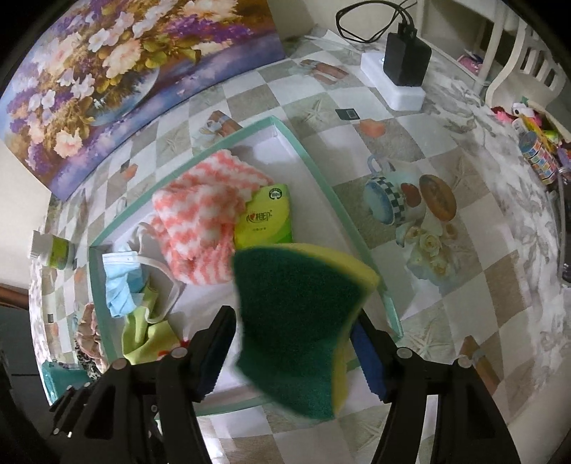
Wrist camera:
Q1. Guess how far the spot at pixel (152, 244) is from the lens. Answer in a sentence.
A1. It's roughly 0.187 m from the lens.

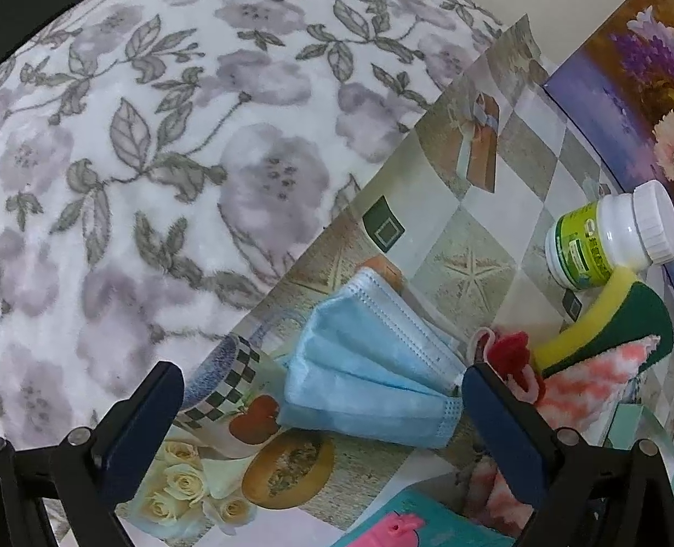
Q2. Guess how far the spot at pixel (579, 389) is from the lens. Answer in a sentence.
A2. It's roughly 0.146 m from the lens.

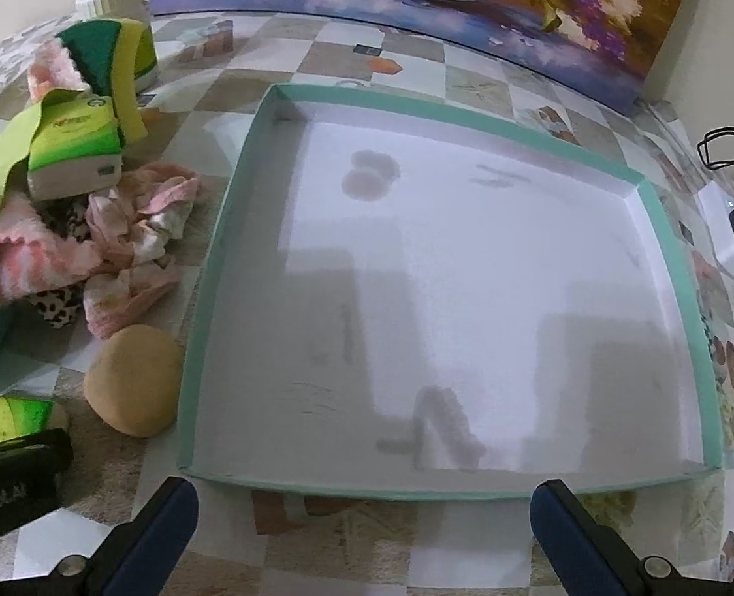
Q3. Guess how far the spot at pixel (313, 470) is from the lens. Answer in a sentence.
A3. It's roughly 0.155 m from the lens.

